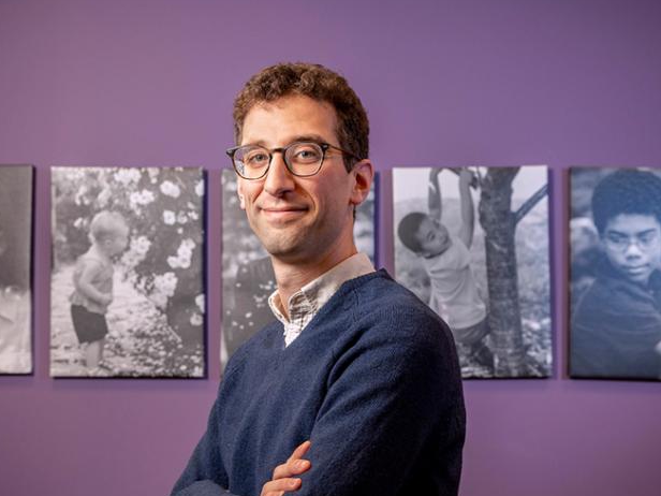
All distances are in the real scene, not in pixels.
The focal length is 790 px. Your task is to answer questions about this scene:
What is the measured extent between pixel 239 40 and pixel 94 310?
3.48 feet

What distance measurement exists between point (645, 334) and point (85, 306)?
1898 millimetres

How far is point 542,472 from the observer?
2720 millimetres

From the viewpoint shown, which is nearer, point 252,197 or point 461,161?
point 252,197

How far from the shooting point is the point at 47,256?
2.72 m

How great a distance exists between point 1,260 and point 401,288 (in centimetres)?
179

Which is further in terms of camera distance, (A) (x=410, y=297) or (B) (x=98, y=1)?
(B) (x=98, y=1)

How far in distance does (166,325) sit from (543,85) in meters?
1.54

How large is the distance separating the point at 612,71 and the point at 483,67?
44 cm

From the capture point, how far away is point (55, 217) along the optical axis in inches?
106

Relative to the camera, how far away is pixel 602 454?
8.93ft

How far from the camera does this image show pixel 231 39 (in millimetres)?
2764

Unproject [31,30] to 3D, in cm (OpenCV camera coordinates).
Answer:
(-105, -76, 276)

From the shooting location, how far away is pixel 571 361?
2.71 metres

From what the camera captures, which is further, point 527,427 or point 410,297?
point 527,427

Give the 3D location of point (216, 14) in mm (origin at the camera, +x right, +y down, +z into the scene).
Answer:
(-401, -818, 2770)

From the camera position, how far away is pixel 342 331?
4.47 ft

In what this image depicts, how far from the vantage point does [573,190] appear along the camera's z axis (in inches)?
107

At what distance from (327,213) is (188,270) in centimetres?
135

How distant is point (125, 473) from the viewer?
2.71 m

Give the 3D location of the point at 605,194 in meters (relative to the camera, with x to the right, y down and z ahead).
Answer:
(0.93, -0.18, 2.72)
